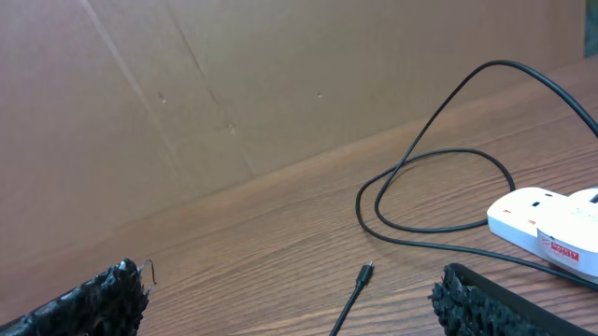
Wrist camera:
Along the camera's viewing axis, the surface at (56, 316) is six centimetres out.
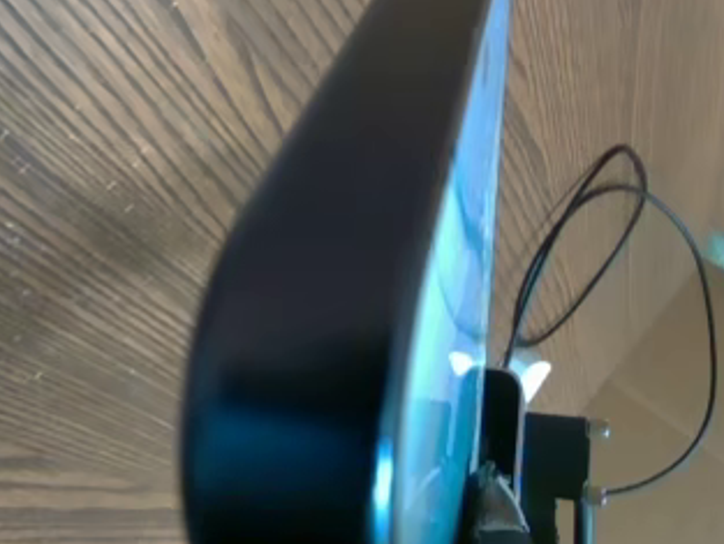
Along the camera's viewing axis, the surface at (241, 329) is five centimetres out.
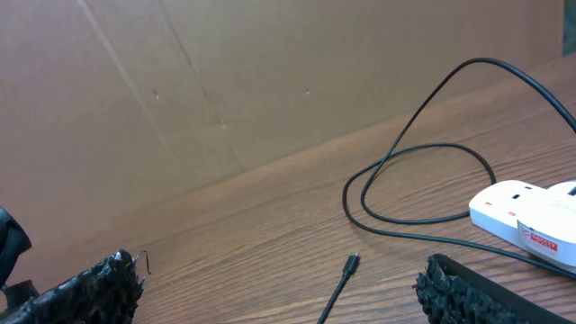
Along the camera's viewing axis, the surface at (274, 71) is fifty-eight centimetres out.
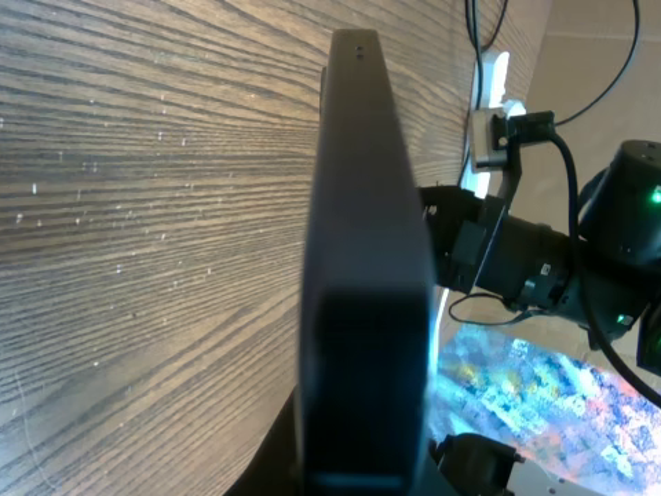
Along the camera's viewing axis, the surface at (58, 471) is nineteen centimetres out.
